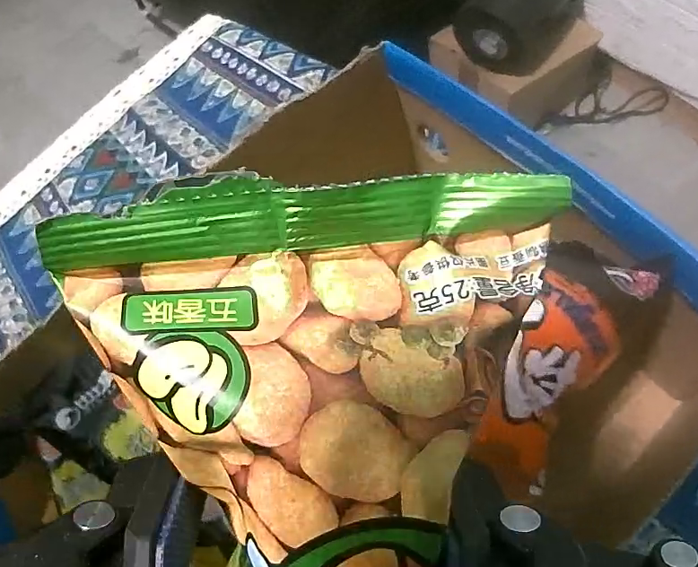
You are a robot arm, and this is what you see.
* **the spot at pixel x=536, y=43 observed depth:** 70.2 cm
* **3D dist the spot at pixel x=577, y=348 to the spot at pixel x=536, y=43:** 66.7 cm
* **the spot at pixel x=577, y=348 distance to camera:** 17.4 cm
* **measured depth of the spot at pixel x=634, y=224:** 19.7 cm
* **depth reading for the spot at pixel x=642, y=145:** 75.9 cm
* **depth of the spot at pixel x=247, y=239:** 7.6 cm
